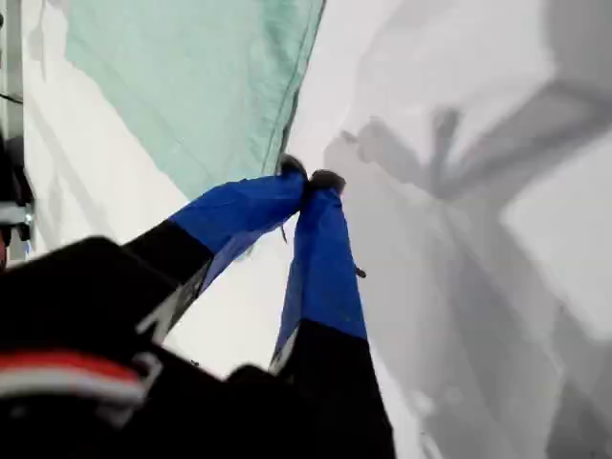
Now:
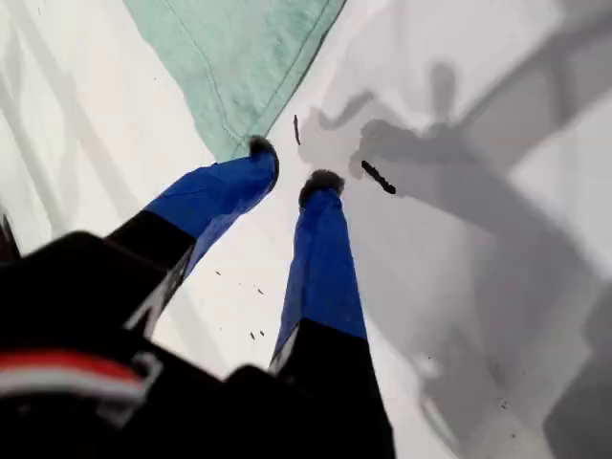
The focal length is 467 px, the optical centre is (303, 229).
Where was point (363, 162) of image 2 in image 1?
hidden
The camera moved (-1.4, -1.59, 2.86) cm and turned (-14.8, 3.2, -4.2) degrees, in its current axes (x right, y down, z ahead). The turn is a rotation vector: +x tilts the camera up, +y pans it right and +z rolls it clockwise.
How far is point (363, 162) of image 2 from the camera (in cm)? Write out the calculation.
Match in image 1: hidden, so can't triangulate
Depth by eye ~ 16.3 cm
